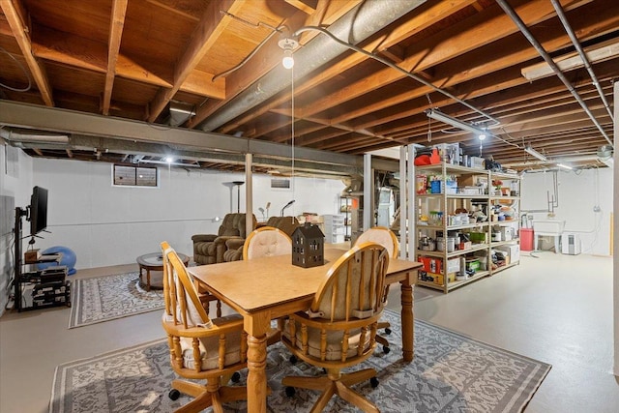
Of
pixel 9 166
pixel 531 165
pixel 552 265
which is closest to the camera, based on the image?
pixel 9 166

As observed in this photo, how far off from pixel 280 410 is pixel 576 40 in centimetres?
286

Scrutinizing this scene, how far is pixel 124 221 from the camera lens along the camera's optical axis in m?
6.09

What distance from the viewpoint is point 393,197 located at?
8070 millimetres

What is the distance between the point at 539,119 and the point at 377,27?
10.1ft

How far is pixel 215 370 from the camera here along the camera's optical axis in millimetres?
1500

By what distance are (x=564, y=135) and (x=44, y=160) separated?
29.4 ft

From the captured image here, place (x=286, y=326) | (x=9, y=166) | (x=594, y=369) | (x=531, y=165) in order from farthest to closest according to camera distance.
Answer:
1. (x=531, y=165)
2. (x=9, y=166)
3. (x=594, y=369)
4. (x=286, y=326)

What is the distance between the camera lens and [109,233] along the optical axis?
19.5ft

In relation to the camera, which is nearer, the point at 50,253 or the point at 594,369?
the point at 594,369

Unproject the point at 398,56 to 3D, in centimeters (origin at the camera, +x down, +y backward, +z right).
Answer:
(-112, -214, 67)

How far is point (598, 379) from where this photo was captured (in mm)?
2131

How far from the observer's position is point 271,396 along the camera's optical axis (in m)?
1.93

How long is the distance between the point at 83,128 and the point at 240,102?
1.76m

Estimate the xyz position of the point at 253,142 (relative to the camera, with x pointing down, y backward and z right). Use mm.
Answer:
(-945, -4238, -824)

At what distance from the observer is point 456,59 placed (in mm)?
2293

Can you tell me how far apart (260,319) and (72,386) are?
1.71 metres

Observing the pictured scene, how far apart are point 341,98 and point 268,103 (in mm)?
766

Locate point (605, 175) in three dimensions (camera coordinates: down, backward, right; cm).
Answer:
(-79, -732, 758)

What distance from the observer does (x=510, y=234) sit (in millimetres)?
5773

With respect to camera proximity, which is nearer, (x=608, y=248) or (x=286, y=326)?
(x=286, y=326)

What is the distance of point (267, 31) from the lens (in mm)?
1827

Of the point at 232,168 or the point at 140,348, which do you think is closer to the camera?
the point at 140,348
